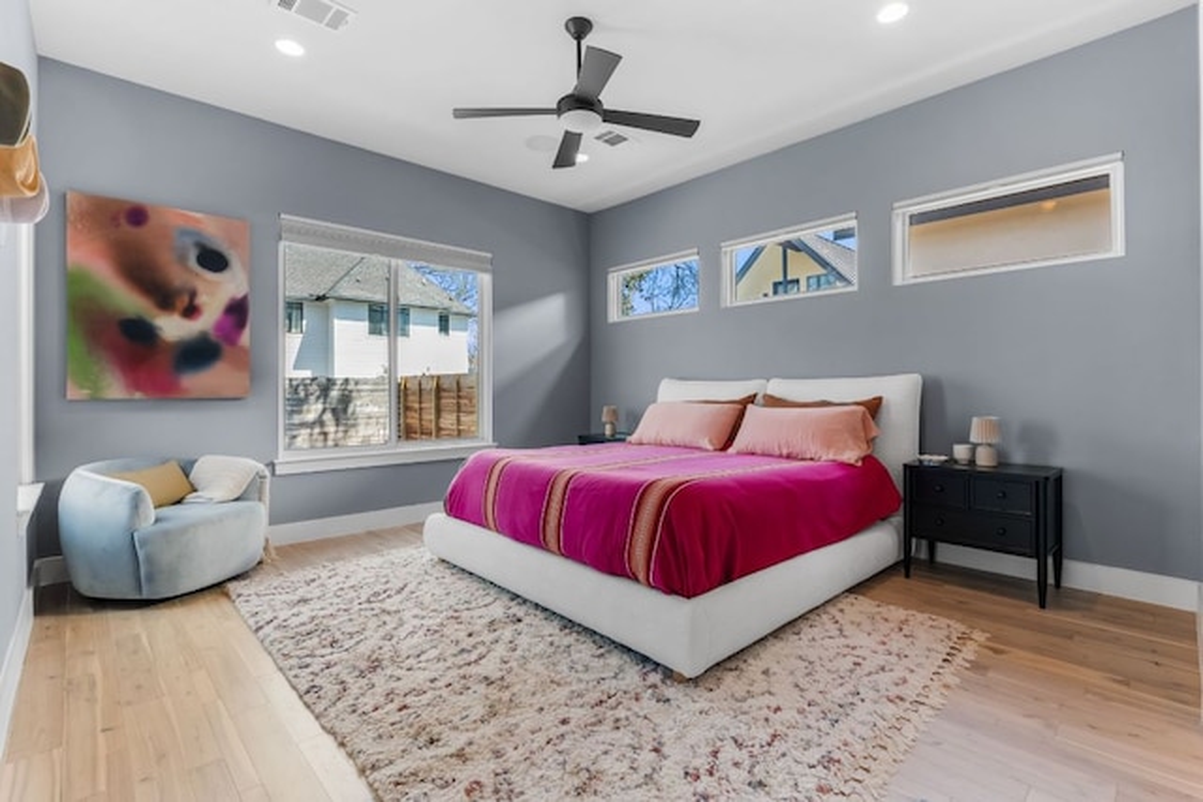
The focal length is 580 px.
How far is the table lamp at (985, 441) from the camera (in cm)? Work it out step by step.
Opposite edges: (985, 415), (985, 467)
Physical size ≈ 28.3 cm
Apparent size = 467 - 415 = 52 px
Depth = focal length * physical size / apparent size = 580 * 28.3 / 52 = 315.7 cm
